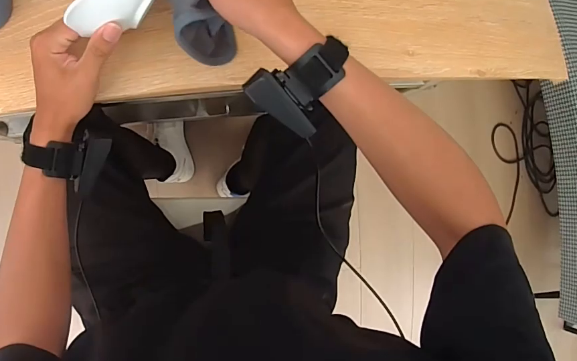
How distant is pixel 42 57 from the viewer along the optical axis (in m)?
0.31

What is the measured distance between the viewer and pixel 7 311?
0.31m

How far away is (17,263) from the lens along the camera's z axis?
1.050 feet

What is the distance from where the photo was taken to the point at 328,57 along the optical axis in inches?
12.35

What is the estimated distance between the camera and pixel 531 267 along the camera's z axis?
59.76 inches

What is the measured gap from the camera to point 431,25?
1.624 feet

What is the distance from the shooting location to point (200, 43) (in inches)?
14.87
